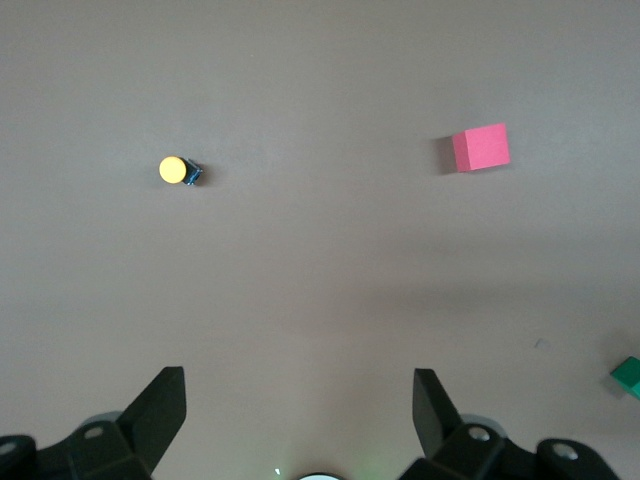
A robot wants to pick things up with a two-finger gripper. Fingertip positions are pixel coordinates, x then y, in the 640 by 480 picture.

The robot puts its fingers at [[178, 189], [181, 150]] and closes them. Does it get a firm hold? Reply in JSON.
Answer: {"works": true}

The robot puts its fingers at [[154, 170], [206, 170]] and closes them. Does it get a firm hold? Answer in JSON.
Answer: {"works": true}

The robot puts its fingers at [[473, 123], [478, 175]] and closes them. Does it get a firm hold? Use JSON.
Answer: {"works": true}

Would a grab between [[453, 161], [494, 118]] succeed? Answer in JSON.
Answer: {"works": true}

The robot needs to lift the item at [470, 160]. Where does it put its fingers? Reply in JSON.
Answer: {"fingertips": [[477, 124], [486, 172]]}

